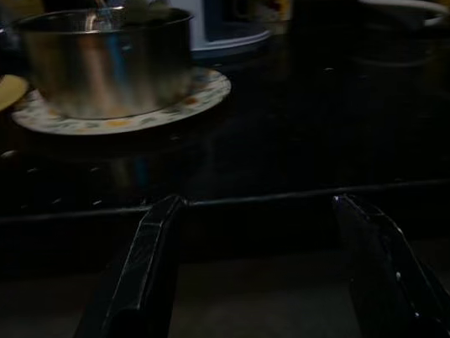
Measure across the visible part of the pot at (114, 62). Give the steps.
Physical size ≈ 13.4 cm
Edge pixels: (30, 68), (190, 57)
Apparent size = √((190 - 30)² + (68 - 57)²) = 160 px
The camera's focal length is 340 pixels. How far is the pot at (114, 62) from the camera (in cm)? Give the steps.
Depth = focal length × physical size / apparent size = 340 × 13.4 / 160 = 28.5 cm
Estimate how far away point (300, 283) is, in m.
0.27
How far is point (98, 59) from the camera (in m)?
0.26
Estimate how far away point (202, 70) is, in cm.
38.7
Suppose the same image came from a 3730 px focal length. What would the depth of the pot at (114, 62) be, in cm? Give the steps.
Depth = focal length × physical size / apparent size = 3730 × 13.4 / 160 = 312.4 cm
